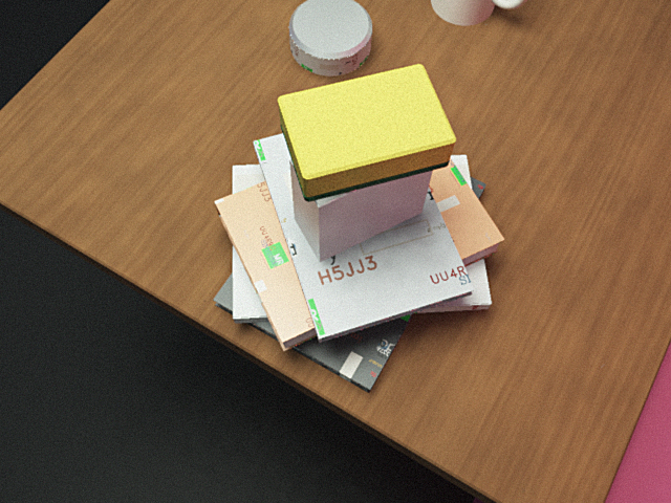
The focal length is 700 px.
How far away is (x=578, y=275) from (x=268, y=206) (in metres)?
0.28

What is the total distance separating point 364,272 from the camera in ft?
1.84

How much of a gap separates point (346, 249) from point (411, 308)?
0.236 ft

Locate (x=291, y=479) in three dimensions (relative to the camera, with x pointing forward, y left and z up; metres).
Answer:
(1.266, 0.079, -0.414)

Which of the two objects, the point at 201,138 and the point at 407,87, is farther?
the point at 201,138

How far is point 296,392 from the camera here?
4.377 feet

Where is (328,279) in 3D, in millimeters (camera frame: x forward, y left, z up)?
(558, 5, -22)

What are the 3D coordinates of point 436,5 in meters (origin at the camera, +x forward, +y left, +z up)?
(0.754, -0.110, 0.266)

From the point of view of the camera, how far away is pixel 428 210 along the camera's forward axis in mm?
587

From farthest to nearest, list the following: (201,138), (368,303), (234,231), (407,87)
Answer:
(201,138)
(234,231)
(368,303)
(407,87)

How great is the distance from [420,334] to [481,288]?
0.215ft

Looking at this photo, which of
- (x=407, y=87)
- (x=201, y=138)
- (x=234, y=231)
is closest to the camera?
(x=407, y=87)

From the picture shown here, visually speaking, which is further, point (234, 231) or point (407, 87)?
point (234, 231)

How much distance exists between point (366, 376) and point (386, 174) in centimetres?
18.3

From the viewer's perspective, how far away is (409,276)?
0.56 m

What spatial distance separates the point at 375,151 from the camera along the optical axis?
0.46 meters

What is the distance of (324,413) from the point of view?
1.32 metres

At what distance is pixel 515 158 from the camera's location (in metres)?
0.68

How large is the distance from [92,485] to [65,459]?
0.238 feet

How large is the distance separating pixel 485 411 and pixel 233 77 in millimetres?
414

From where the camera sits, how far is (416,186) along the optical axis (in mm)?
533

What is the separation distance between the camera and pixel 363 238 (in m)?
0.57
